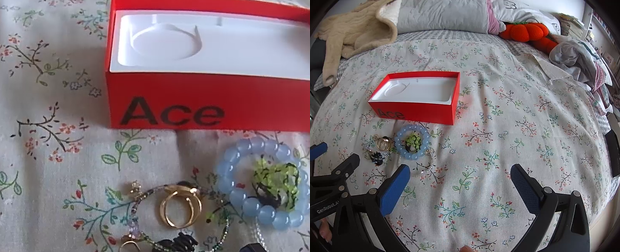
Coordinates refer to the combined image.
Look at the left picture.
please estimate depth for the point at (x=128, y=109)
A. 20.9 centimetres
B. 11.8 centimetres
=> A
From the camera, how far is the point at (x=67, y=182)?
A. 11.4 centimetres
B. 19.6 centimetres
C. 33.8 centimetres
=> B
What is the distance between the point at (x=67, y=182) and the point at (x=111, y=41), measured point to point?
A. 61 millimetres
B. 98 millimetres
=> B
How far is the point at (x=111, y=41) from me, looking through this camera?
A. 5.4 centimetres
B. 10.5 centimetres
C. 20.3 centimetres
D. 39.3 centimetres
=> C
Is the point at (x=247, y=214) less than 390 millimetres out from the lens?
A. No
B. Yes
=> B
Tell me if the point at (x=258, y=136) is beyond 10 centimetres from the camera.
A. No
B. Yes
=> B
